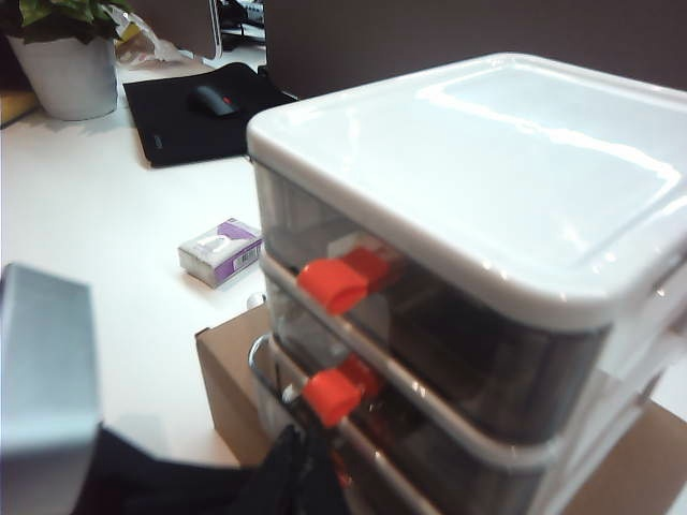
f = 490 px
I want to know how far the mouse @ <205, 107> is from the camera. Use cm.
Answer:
79.8 cm.
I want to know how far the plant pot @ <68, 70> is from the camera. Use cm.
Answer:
76.6 cm.
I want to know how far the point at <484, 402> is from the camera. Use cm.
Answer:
12.7 cm.
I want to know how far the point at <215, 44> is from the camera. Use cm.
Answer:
107.0 cm.
